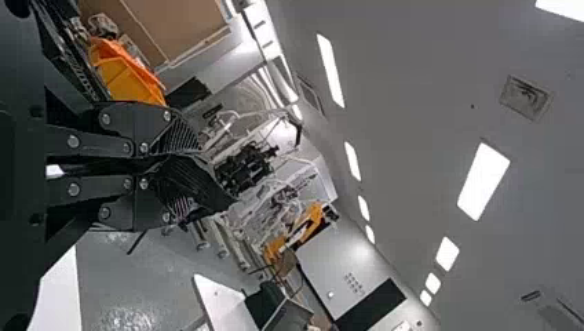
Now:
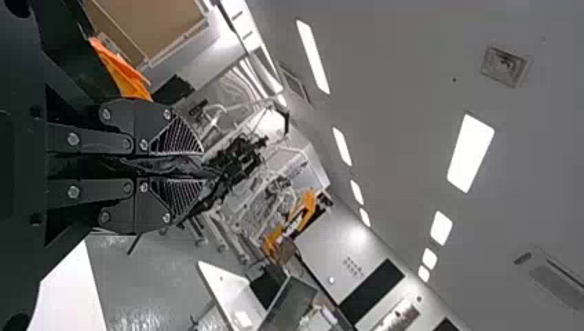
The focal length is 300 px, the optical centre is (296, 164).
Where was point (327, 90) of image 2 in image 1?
[342, 104]
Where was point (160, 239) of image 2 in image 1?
[162, 240]
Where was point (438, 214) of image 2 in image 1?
[445, 240]
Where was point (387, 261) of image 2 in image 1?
[389, 281]
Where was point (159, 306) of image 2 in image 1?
[153, 310]
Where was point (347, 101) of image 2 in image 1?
[361, 117]
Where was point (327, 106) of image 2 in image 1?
[341, 120]
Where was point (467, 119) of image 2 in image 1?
[482, 147]
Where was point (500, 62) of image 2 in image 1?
[521, 93]
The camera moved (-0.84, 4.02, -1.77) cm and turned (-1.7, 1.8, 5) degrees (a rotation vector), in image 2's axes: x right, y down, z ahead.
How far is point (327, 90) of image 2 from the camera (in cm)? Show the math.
In image 1: (342, 104)
Lens distortion: small
Without the rotation = (342, 104) rotated by (1.7, -1.8, -5) degrees = (327, 92)
Disparity in y = 92 - 90 = 2 px, too small to triangulate
Depth ≈ 468.8 cm
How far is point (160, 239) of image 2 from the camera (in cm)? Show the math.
In image 1: (162, 240)
Lens distortion: small
Without the rotation = (162, 240) rotated by (1.7, -1.8, -5) degrees = (158, 243)
Disparity in y = 243 - 239 = 4 px, too small to triangulate
Depth ≈ 273.1 cm
